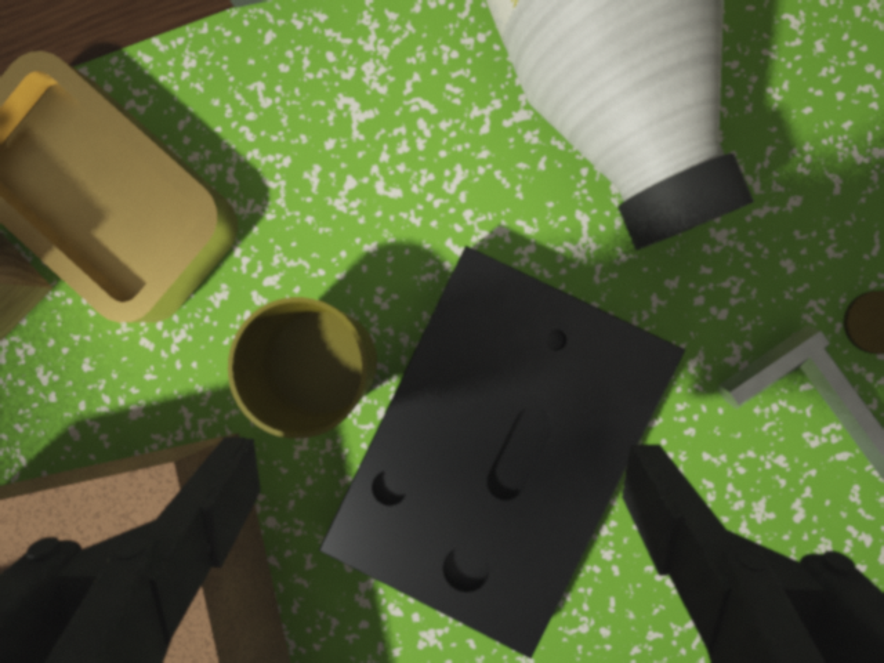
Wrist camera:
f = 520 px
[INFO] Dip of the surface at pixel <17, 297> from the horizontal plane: 90°
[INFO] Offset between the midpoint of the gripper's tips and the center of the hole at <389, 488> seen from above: 0.9 inches
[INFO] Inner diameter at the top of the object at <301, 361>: 1.4 inches
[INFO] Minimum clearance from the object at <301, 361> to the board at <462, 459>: 0.3 inches
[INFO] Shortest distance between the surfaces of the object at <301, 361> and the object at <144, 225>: 1.2 inches
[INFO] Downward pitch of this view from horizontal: 87°
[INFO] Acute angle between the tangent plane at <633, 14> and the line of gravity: 66°
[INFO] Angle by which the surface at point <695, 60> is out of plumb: 61°
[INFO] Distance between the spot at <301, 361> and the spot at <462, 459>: 2.3 inches
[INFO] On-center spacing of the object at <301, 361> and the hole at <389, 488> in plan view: 1.7 inches
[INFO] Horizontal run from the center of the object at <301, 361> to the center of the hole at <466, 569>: 3.0 inches
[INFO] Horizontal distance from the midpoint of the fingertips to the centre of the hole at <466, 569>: 1.5 inches
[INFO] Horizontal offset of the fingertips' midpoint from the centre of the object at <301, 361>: 1.8 inches
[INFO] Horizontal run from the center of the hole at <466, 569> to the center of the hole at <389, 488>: 1.3 inches
